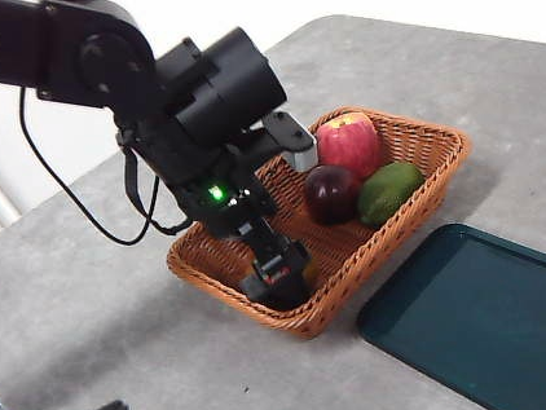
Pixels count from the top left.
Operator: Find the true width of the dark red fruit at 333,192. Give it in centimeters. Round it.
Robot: 5 centimeters.
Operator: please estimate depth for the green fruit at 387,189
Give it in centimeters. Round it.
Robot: 57 centimeters.
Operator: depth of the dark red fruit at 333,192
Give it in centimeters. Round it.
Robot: 58 centimeters.
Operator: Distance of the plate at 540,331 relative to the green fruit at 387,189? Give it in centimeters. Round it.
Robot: 19 centimeters.
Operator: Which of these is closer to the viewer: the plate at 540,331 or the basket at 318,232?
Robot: The plate.
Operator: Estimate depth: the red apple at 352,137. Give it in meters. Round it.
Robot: 0.62 meters.
